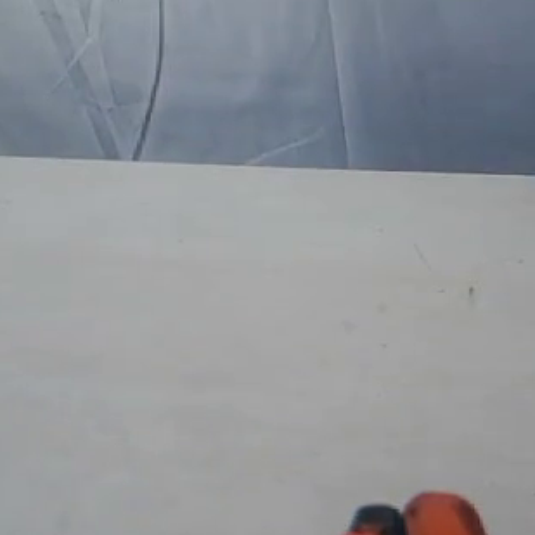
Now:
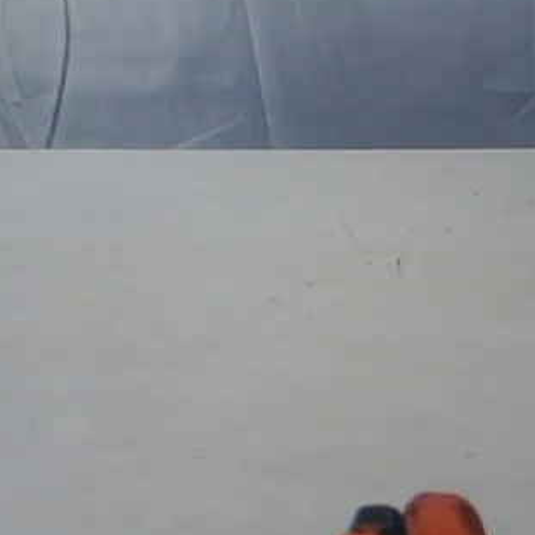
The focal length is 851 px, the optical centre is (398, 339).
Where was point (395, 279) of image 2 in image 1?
[467, 310]
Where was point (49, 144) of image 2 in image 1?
[138, 152]
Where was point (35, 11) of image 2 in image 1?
[131, 25]
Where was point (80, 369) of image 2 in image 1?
[167, 386]
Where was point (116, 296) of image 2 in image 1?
[201, 314]
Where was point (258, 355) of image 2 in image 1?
[334, 382]
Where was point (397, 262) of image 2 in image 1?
[469, 293]
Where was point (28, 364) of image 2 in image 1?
[119, 378]
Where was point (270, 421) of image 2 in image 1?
[344, 449]
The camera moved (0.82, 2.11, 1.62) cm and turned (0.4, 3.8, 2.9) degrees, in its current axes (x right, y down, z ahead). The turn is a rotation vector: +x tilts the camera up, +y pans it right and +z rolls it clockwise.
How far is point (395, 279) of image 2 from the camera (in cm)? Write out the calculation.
In image 1: (467, 310)
Lens distortion: small
Without the rotation = (467, 310) rotated by (-0.4, -3.8, -2.9) degrees = (409, 314)
Disparity in y = 314 − 279 = 35 px
Pixels from centre = 314 − 339 = -25 px
Depth = (focal length × move down − pixels from centre × move ahead) ÷ disparity = (851 × 2.11 − (-25) × 1.62) ÷ 35 = (1795.61 − (-40.5)) ÷ 35 = 1836.11 ÷ 35 = 52.5 cm
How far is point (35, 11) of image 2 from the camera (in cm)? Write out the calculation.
In image 1: (131, 25)
Lens distortion: small
Without the rotation = (131, 25) rotated by (-0.4, -3.8, -2.9) degrees = (52, 40)
Disparity in y = 40 − 11 = 29 px
Pixels from centre = 40 − 339 = -299 px
Depth = (focal length × move down − pixels from centre × move ahead) ÷ disparity = (851 × 2.11 − (-299) × 1.62) ÷ 29 = (1795.61 − (-484.38)) ÷ 29 = 2279.99 ÷ 29 = 78.6 cm
